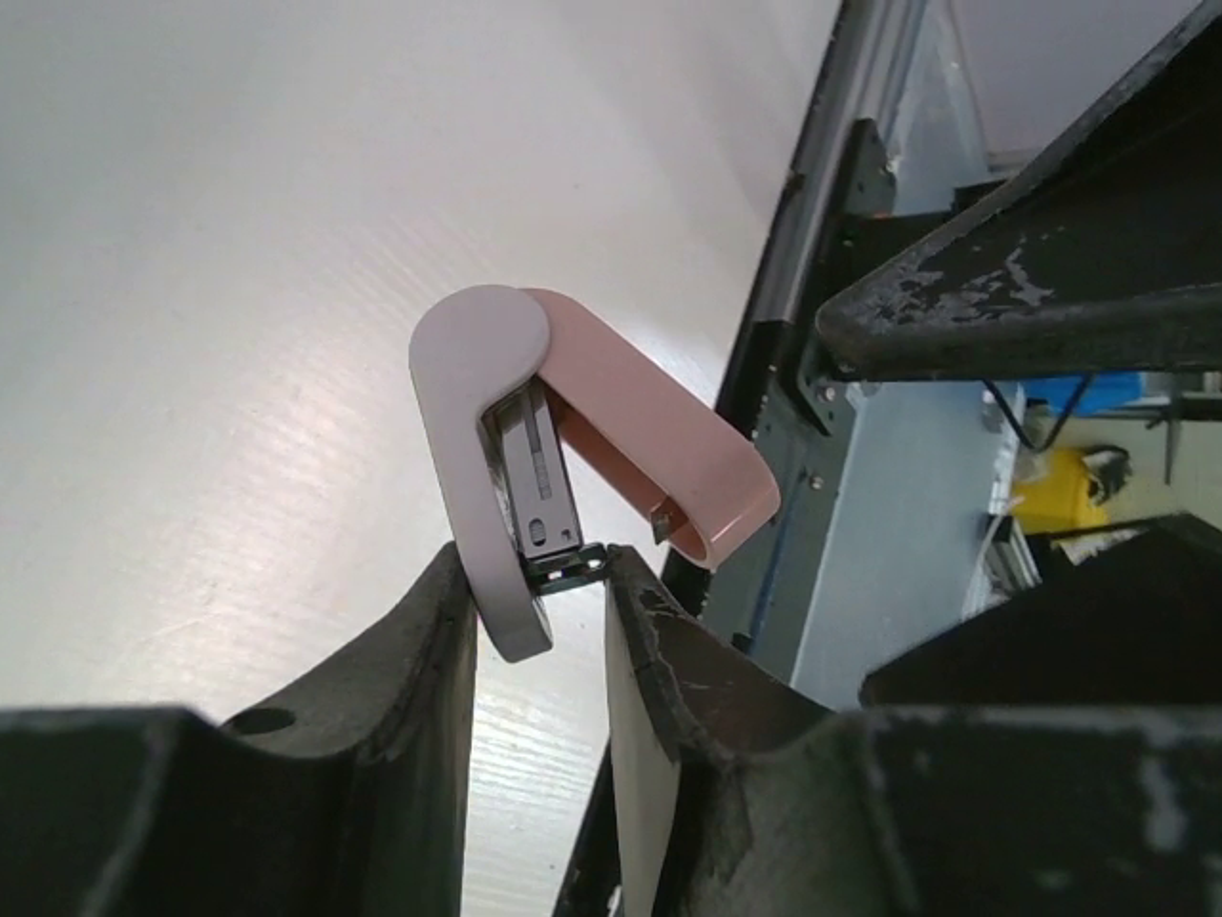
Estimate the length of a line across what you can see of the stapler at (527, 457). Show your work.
Physical size ≈ 4.4 cm
Opposite edges: (443, 499), (678, 384)
Apparent size = √((678 - 443)² + (499 - 384)²) = 262 px
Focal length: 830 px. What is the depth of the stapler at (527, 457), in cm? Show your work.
Depth = focal length × physical size / apparent size = 830 × 4.4 / 262 = 13.9 cm
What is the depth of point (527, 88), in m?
0.295
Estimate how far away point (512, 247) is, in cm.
29.5
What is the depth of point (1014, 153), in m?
0.745
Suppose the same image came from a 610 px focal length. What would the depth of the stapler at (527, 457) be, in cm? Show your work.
Depth = focal length × physical size / apparent size = 610 × 4.4 / 262 = 10.2 cm
